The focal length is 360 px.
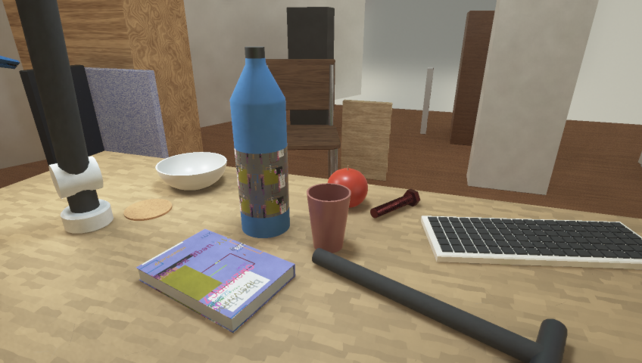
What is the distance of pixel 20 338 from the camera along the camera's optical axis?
430mm

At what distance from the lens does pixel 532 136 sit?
2299 millimetres

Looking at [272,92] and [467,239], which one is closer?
[272,92]

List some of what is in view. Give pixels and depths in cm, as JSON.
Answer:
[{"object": "bowl", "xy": [191, 167], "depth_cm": 89.2}, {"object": "coaster", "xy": [148, 209], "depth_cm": 72.2}, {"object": "keyboard", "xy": [534, 242], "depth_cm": 59.3}, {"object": "book", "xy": [217, 277], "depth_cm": 49.9}]

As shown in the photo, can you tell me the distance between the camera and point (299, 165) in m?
2.90

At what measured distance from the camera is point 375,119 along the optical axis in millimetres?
2472

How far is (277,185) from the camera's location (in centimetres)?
60.6

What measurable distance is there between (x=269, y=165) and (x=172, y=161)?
0.39 metres

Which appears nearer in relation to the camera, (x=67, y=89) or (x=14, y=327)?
(x=14, y=327)

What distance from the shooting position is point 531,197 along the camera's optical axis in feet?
7.79

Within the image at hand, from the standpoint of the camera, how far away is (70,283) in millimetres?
521

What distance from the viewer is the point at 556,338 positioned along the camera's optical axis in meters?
0.40

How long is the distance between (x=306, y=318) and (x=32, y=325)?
33.7 centimetres

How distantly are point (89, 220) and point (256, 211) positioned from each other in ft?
0.98

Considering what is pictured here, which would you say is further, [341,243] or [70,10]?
[70,10]

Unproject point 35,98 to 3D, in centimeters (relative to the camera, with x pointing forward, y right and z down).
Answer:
(156.2, -122.5, -35.5)

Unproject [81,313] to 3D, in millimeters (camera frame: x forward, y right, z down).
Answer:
(468, -308, 170)

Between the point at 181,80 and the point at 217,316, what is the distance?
2053 millimetres
